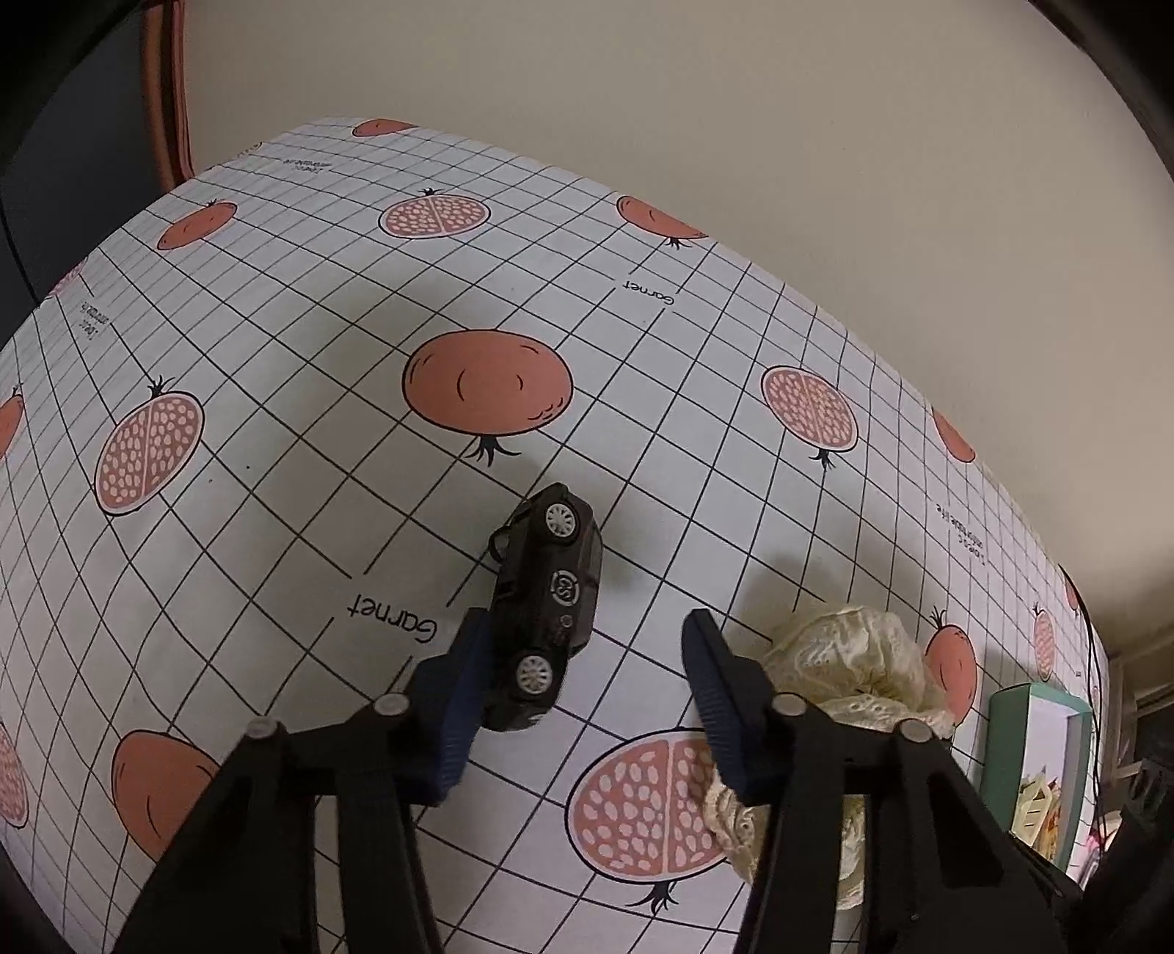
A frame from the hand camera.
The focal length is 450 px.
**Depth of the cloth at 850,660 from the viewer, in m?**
~0.126 metres

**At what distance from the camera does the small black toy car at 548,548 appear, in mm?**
~123 millimetres

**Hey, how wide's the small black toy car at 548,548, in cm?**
~2.9 centimetres

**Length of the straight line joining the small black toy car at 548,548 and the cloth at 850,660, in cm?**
~10.7 centimetres

